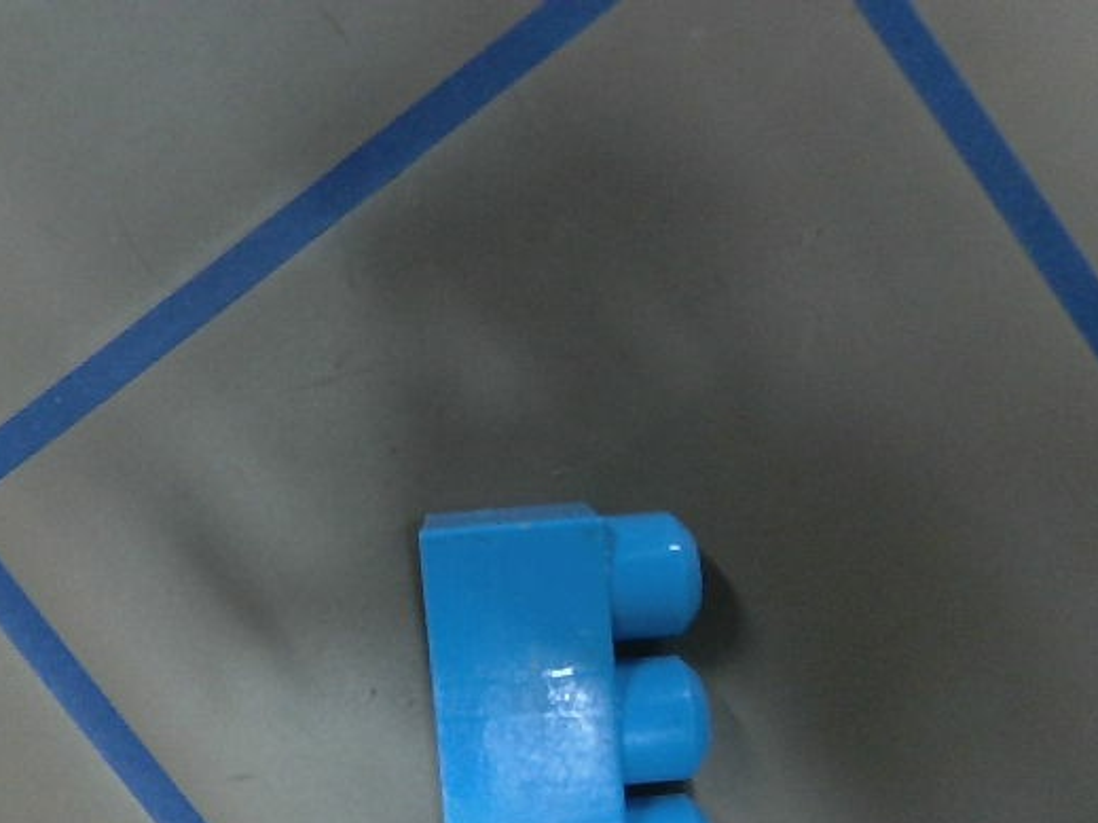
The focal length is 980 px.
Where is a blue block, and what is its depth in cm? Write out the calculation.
Location: (551, 724)
Edges: (439, 745), (707, 724)
Span in the image = sqrt((707 - 439)^2 + (745 - 724)^2) = 269 px
Actual span: about 5.6 cm
Distance from the camera = focal length * actual span / span in the image = 980 * 5.6 / 269 = 20.4 cm
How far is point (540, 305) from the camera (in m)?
0.220
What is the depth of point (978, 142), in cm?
21.5
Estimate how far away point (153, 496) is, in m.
0.225
